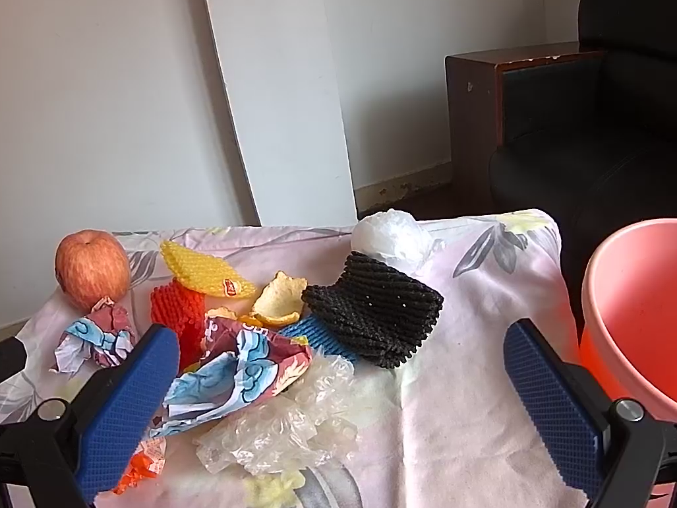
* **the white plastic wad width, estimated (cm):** 4.4
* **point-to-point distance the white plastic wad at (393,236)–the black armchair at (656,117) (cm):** 96.3
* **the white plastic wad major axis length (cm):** 6.3
